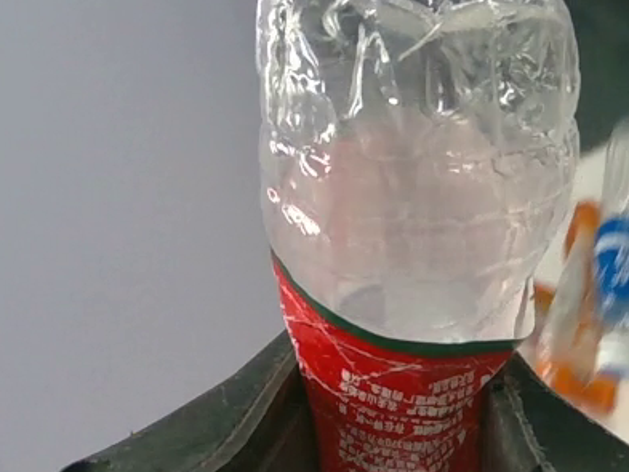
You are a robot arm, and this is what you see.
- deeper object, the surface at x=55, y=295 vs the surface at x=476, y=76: the surface at x=55, y=295
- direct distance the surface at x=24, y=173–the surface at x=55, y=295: 12 centimeters
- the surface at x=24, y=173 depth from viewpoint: 73 centimeters
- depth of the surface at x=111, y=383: 72 centimeters
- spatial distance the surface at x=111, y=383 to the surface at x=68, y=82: 31 centimeters
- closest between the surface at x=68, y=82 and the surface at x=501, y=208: the surface at x=501, y=208
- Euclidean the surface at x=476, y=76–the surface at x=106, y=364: 69 centimeters
